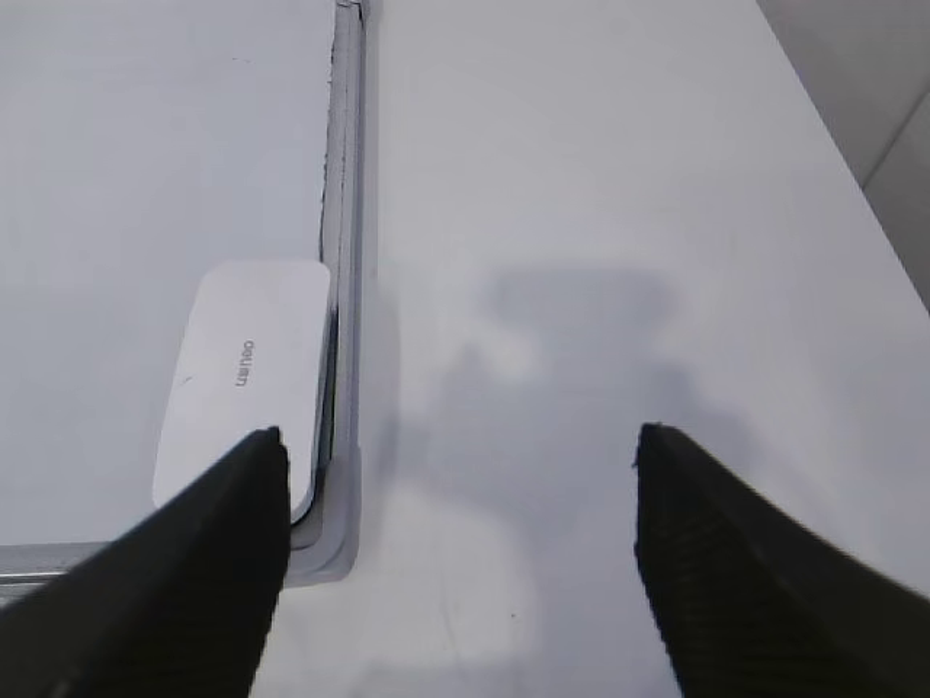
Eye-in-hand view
the white plastic eraser at (250,374) left/right from fingers: 9 centimetres to the left
the white plastic eraser at (250,374) forward distance from tips along the approach axis: 17 centimetres
